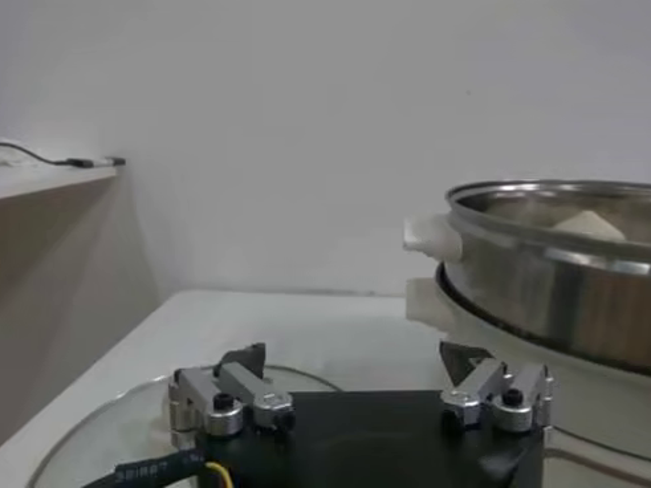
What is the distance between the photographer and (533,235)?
0.26 meters

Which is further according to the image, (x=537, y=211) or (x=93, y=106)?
(x=93, y=106)

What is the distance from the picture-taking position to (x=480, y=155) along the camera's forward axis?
65.7 cm

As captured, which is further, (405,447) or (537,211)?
(537,211)

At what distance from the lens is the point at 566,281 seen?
0.24 m

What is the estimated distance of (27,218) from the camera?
0.78 metres

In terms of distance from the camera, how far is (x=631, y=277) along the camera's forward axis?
0.736 ft

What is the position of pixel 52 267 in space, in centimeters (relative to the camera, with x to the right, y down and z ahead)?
(-50.3, 4.3, 80.3)

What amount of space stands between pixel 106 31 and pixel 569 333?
2.480 ft

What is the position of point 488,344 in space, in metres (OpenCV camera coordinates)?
(0.113, 0.069, 0.299)

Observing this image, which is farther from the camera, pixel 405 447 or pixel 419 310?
pixel 419 310

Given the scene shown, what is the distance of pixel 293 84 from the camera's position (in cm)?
66.6

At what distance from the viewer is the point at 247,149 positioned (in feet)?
2.30

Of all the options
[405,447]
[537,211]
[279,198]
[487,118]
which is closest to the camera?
[405,447]

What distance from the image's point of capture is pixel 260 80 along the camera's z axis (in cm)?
67.2

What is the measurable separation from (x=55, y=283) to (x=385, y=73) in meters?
0.69

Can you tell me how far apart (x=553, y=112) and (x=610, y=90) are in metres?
0.08

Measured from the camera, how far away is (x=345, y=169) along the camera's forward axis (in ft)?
2.26

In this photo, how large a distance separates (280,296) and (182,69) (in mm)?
391

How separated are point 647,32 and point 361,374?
0.60 metres

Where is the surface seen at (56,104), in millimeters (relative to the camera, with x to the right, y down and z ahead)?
(-447, -232, 725)

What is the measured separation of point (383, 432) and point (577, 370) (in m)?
0.17

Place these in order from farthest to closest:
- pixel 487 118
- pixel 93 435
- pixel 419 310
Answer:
pixel 487 118 → pixel 93 435 → pixel 419 310
